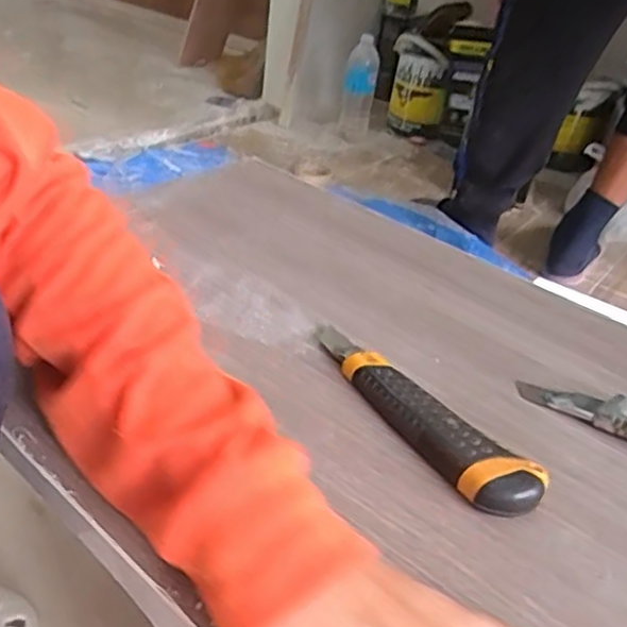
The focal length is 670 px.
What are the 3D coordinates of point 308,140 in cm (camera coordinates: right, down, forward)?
(-1.7, -45.1, 180.7)

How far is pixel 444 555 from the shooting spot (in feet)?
1.047

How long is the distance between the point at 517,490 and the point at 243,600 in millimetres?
163

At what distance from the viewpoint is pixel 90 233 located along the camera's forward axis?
0.327 meters

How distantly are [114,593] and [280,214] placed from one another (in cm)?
37.0

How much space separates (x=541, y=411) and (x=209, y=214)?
0.322 metres

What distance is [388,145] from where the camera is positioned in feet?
5.803

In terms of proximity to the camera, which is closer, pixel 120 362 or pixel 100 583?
pixel 120 362

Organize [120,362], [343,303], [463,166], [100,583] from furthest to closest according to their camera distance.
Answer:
[463,166], [100,583], [343,303], [120,362]

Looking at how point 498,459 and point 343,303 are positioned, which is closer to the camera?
point 498,459

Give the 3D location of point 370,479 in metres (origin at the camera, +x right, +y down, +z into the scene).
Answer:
(0.029, 0.088, 0.354)

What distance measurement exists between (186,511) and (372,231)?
0.397 metres

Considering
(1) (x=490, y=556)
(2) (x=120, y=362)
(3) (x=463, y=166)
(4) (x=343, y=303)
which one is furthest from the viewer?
(3) (x=463, y=166)

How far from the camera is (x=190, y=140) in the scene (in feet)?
5.640

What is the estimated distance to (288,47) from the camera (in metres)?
1.892

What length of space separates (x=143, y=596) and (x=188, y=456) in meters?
0.079

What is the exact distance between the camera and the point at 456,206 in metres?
1.265

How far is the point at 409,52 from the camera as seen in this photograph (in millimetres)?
1804

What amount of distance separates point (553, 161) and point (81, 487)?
5.399 ft

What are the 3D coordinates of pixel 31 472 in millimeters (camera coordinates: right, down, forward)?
(-145, 82, 333)

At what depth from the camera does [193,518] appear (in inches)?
9.93

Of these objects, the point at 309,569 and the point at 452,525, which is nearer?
the point at 309,569

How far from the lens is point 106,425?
28.8cm
